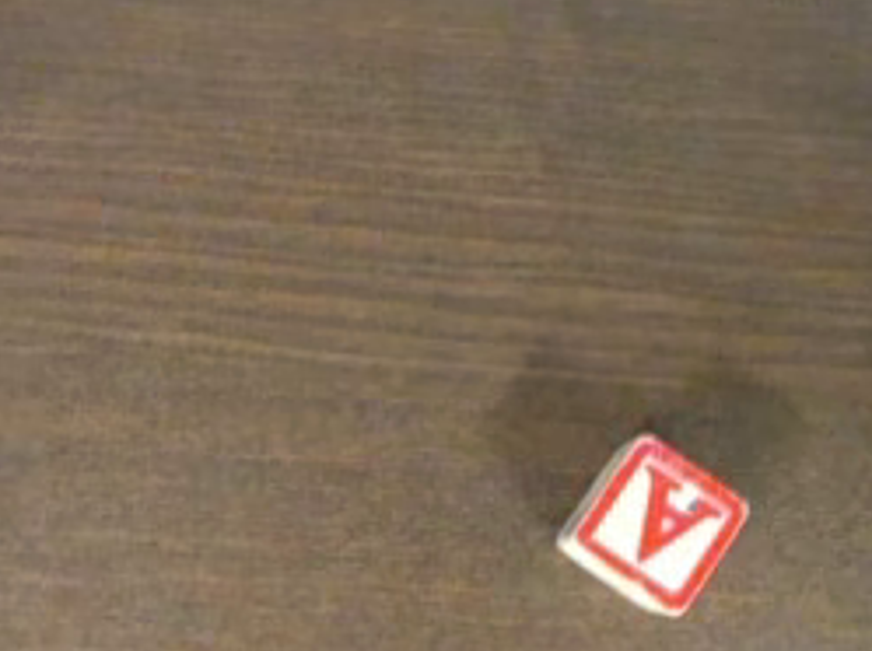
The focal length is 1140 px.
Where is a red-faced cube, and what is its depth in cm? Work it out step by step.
Location: (653, 526)
Edge pixels: (612, 588), (696, 467)
Size in the image = sqrt((696 - 612)^2 + (588 - 467)^2) = 147 px
Real size: about 3.3 cm
Depth = focal length * real size / size in the image = 1140 * 3.3 / 147 = 25.6 cm
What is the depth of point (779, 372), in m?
0.289
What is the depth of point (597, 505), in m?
0.251
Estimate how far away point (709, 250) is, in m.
0.291
